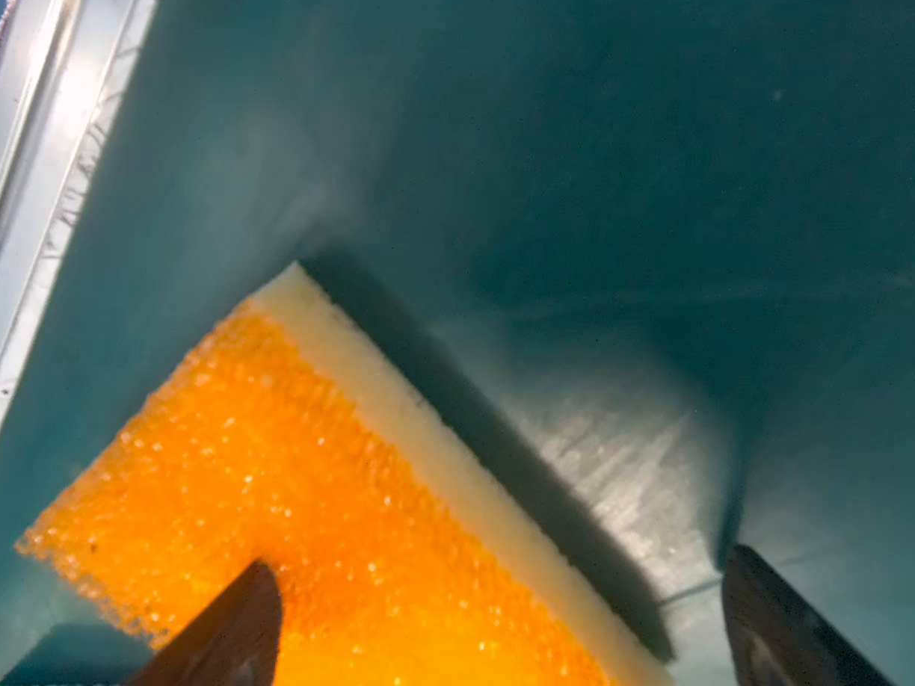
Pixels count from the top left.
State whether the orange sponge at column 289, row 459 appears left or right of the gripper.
Left
